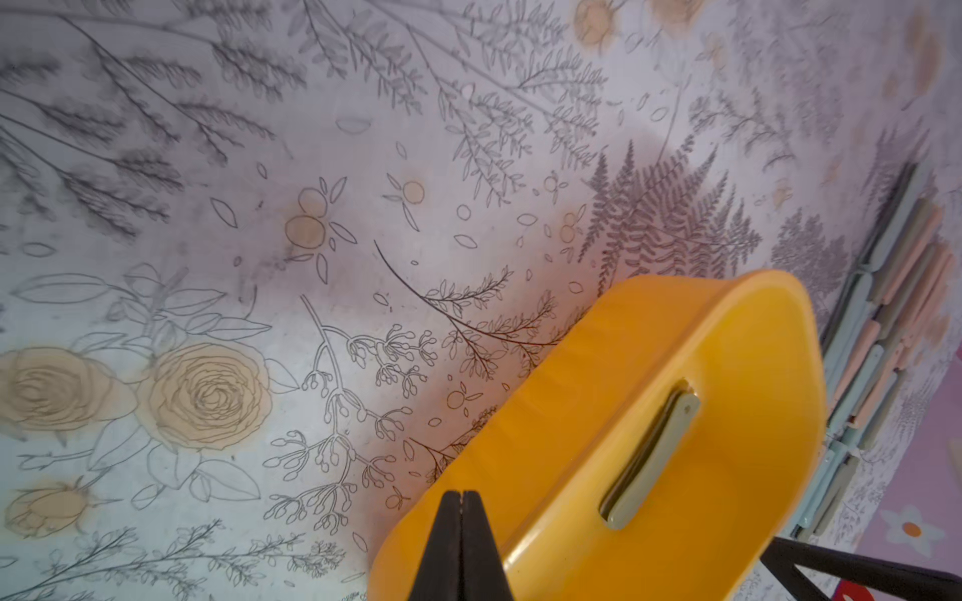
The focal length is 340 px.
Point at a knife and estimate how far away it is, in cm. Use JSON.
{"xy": [651, 458], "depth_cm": 20.8}
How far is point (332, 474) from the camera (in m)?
0.145
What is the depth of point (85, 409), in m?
0.106
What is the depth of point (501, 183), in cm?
14.5
